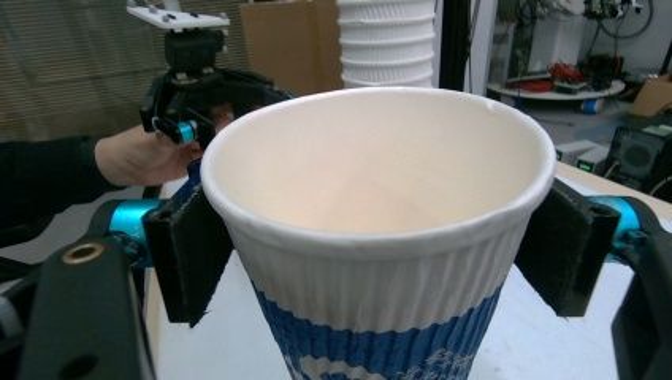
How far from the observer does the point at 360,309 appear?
59mm

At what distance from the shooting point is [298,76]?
6.296ft

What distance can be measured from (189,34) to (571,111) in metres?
3.002

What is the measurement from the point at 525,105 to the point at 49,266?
3.222 metres

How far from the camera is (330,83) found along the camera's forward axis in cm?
197.0

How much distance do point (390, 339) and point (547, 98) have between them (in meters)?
3.035

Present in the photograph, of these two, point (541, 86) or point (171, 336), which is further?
point (541, 86)

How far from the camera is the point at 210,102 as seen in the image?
1.070 feet

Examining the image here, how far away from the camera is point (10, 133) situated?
6.826ft

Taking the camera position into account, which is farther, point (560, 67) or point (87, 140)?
point (560, 67)

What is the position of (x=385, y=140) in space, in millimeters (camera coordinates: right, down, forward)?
(15, -15, 105)

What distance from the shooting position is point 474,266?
5.8 centimetres

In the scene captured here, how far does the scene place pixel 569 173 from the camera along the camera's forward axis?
47.8 cm

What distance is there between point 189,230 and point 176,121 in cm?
22.9

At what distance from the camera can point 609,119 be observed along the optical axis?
2374mm

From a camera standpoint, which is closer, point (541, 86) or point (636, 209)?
point (636, 209)

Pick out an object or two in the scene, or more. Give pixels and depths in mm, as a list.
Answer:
- cup [373,285]: 56 mm

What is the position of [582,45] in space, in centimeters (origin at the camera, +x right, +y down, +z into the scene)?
(205.6, -120.7, 285.3)
